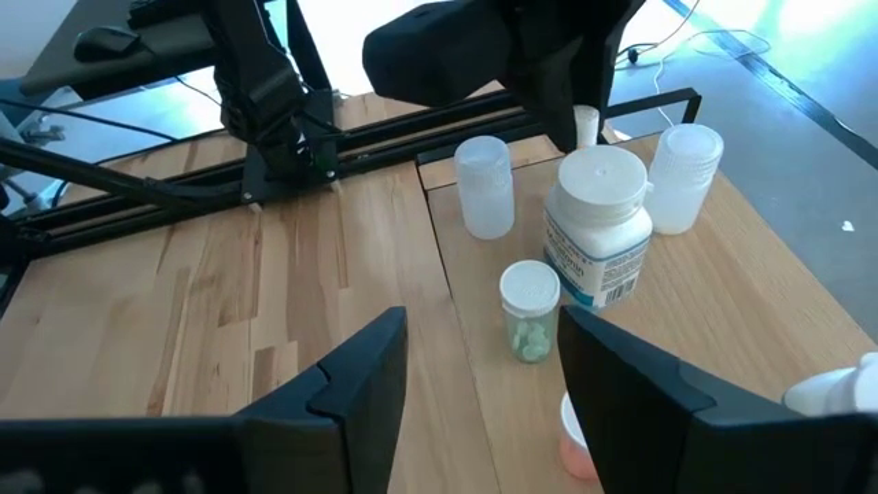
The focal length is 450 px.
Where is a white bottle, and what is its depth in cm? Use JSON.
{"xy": [598, 224], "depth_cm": 20.1}
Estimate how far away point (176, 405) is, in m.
0.413
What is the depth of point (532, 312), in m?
0.191
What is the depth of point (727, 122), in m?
1.721
